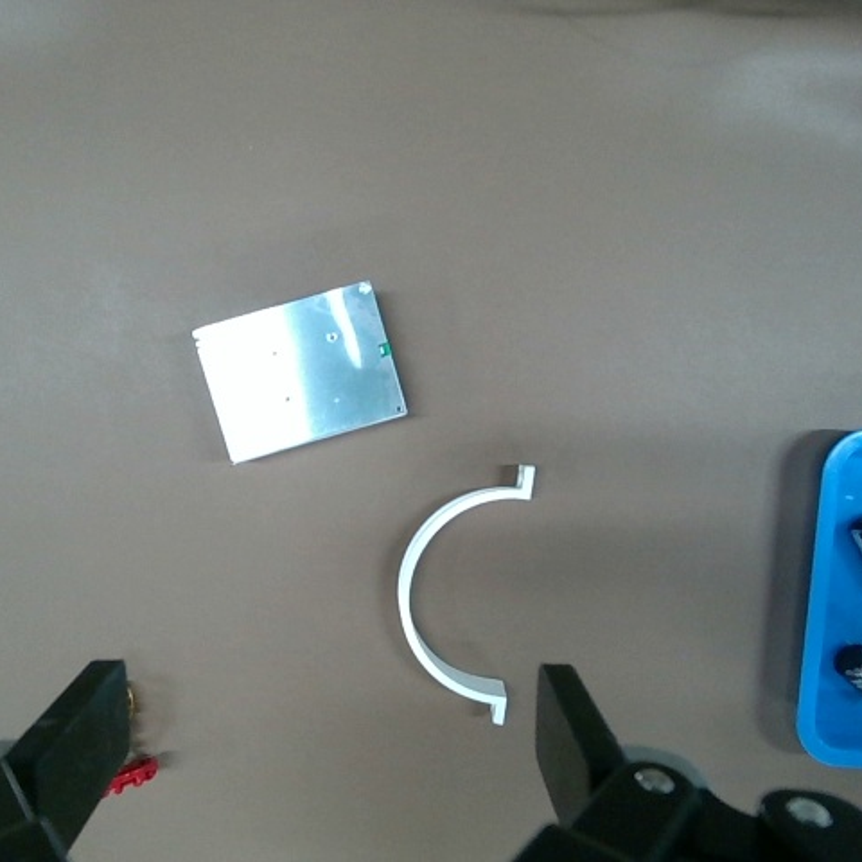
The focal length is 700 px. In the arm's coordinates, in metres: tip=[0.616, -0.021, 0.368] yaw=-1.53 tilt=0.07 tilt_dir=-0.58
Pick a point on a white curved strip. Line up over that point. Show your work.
White curved strip: at (483, 690)
Going straight down, the gripper lands at: (344, 503)
Offset right in the image ≈ 0.104 m
Offset up in the image ≈ -0.145 m
Image right, in the arm's axes = (cos(yaw), sin(yaw)) = (cos(-1.53), sin(-1.53)) = (0.041, -0.999)
Image up, in the arm's axes = (-sin(yaw), cos(yaw)) = (0.999, 0.041)
Move = offset right · image right + offset up · image up = 0.104 · (0.041, -0.999) + (-0.145) · (0.999, 0.041) = (-0.141, -0.110) m
Target = tip + move = (0.616, -0.021) + (-0.141, -0.110) = (0.475, -0.131) m
Length of the move = √((-0.141)² + (-0.110)²) = 0.179 m
Lined up before the move (within 0.02 m)? 0.179 ≥ 0.02, so no
